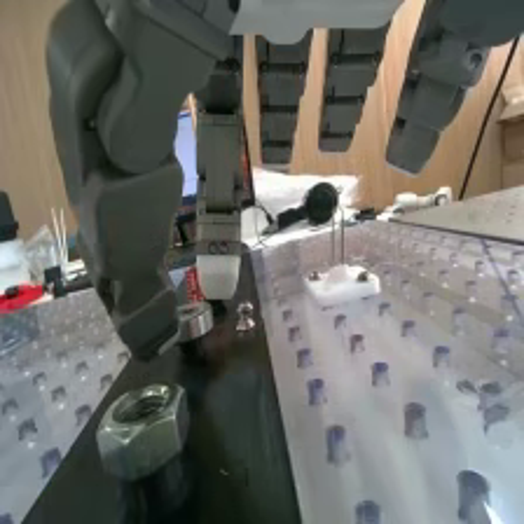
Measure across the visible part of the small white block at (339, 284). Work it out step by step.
True span ≈ 4.0 cm
Edges: (309, 292), (375, 275)
Span in pixels = √((375 - 309)² + (292 - 275)²) = 68 px
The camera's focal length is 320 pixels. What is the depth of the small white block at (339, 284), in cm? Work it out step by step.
Depth = focal length × true span / span in pixels = 320 × 4.0 / 68 = 18.8 cm
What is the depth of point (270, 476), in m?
0.075
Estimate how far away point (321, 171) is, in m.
2.565
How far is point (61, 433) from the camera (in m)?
0.129
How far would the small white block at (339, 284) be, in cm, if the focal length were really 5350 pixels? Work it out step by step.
Depth = focal length × true span / span in pixels = 5350 × 4.0 / 68 = 314.7 cm
